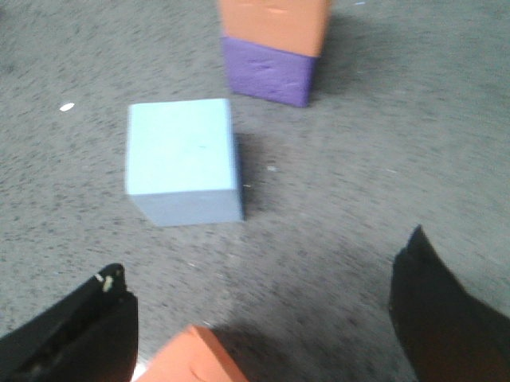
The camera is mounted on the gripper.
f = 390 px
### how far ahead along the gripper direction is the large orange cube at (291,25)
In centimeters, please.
15.0 centimeters

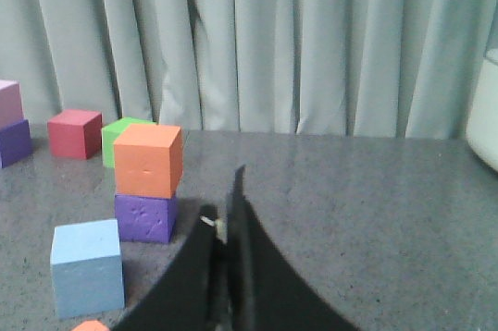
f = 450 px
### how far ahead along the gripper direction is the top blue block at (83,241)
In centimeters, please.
25.3 centimeters

